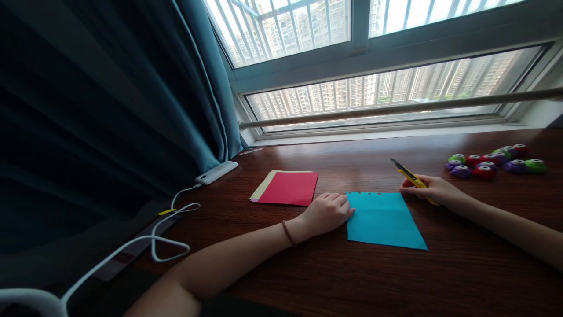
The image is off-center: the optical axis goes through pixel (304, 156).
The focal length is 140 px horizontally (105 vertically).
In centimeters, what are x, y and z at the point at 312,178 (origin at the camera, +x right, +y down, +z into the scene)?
(2.4, 9.0, 42.0)

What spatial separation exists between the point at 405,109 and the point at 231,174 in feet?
2.468

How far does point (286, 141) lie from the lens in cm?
74.8

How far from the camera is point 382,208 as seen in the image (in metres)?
0.292

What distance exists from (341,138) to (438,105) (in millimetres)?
376

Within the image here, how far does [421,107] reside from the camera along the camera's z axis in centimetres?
48.6

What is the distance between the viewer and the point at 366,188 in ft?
1.172

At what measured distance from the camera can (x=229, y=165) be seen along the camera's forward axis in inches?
22.00

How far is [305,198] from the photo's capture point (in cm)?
35.6

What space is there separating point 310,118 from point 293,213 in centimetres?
48.5

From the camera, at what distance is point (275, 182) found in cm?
43.1

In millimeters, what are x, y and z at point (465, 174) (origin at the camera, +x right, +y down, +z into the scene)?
(383, 58, 327)

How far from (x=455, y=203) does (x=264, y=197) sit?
404 mm

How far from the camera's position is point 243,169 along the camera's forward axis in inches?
23.06

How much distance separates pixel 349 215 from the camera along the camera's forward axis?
0.930 feet

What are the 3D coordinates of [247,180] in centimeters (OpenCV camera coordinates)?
(-21.1, 11.5, 49.7)

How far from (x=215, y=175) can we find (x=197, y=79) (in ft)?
1.338
